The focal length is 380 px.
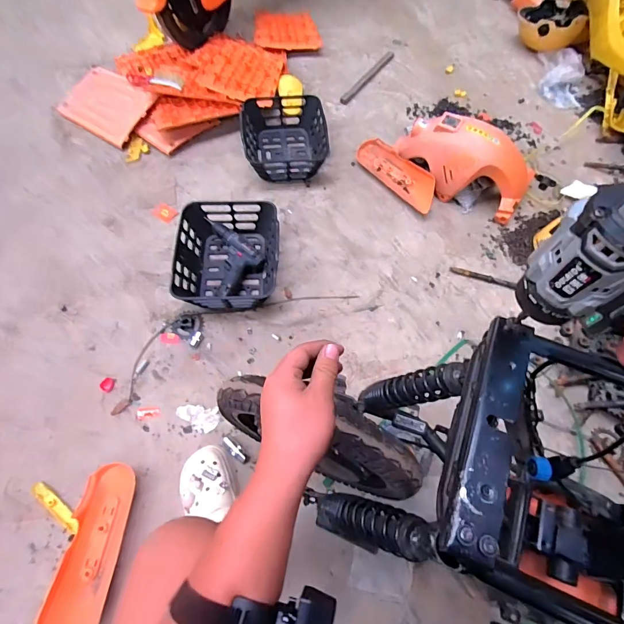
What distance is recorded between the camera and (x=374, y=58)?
67.80 inches

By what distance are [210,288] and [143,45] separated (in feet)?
4.458

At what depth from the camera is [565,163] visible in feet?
4.661

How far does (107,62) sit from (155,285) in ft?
4.863

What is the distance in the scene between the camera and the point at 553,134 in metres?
1.515

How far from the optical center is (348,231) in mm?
1214

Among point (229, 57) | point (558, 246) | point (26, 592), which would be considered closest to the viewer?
point (558, 246)

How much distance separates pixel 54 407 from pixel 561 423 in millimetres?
1228

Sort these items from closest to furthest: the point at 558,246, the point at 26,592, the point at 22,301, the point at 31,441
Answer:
the point at 558,246 → the point at 26,592 → the point at 31,441 → the point at 22,301

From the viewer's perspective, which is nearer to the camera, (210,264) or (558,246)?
(558,246)

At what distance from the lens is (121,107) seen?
141.7 centimetres

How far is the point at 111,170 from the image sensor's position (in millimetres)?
1335

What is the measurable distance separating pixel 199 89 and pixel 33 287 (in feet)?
2.947

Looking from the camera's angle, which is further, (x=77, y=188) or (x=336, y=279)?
(x=77, y=188)

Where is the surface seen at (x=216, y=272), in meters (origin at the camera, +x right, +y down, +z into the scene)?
(-0.283, -0.119, 1.132)

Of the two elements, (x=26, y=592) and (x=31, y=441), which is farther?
(x=31, y=441)

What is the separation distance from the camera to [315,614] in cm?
29.1

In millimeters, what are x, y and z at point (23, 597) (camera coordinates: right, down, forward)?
(-550, 545, 726)

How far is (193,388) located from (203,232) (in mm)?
470

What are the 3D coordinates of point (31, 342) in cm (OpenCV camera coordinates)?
(-73.1, 7.9, 99.3)

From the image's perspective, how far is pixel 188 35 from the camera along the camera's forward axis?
1604 mm

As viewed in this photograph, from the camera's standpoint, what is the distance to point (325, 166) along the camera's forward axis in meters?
1.340

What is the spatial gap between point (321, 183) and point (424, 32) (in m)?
1.180
